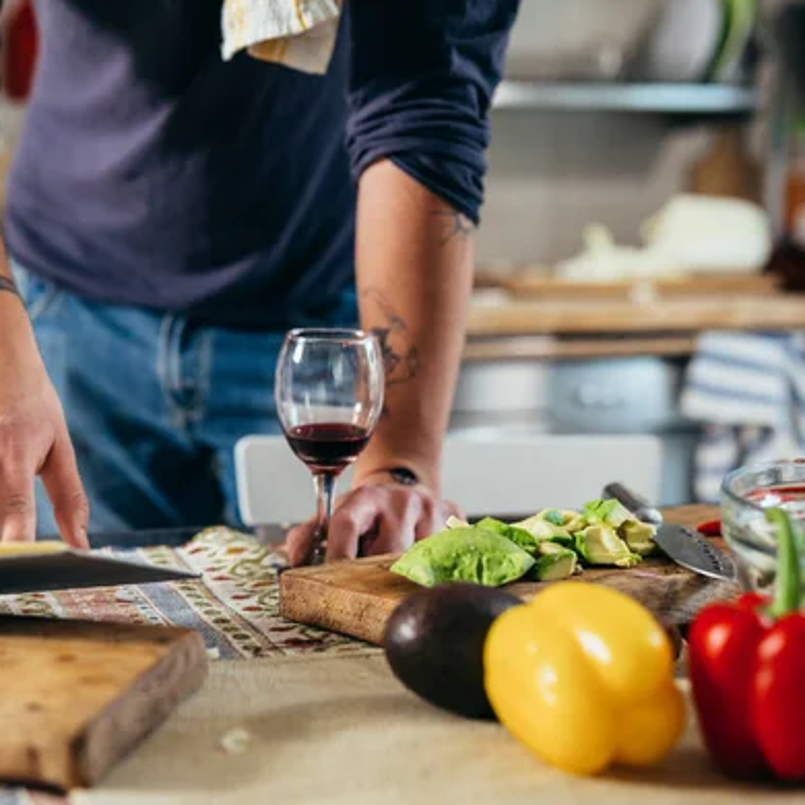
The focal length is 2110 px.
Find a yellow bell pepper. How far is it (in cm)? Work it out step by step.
Position in the image: (585, 680)
Edges: (500, 616), (673, 746)
Span in pixels = sqrt((673 - 500)**2 + (746 - 616)**2) = 216 px
Physical span ~ 11.6 cm
Depth = focal length * physical span / span in pixels = 2110 * 11.6 / 216 = 113.3 cm
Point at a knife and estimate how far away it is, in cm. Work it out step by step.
Position in the image: (675, 537)
Edges: (607, 486), (733, 581)
Span in pixels = sqrt((733 - 607)**2 + (581 - 486)**2) = 158 px
Physical span ~ 10.8 cm
Depth = focal length * physical span / span in pixels = 2110 * 10.8 / 158 = 144.2 cm
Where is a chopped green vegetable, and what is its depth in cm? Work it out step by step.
Position in the image: (465, 558)
Edges: (393, 564), (531, 556)
Span in pixels = sqrt((531 - 393)**2 + (564 - 556)**2) = 138 px
Physical span ~ 8.9 cm
Depth = focal length * physical span / span in pixels = 2110 * 8.9 / 138 = 136.1 cm
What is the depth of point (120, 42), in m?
1.979
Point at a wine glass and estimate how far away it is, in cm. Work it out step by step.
Position in the image: (329, 407)
Edges: (318, 562), (333, 329)
Span in pixels = sqrt((333 - 318)**2 + (562 - 329)**2) = 233 px
Physical span ~ 16.2 cm
Depth = focal length * physical span / span in pixels = 2110 * 16.2 / 233 = 146.7 cm
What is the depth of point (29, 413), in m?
1.465
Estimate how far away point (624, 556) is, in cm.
143.5
